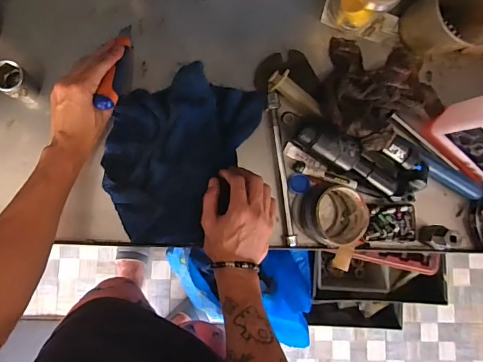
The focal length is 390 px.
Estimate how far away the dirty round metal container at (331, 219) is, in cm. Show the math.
Opposite edges: (294, 216), (369, 216)
Actual size ~ 11.1 cm
Size in pixels = 369 - 294 = 75 px
Distance = focal length * actual size / size in pixels = 390 * 11.1 / 75 = 57.7 cm
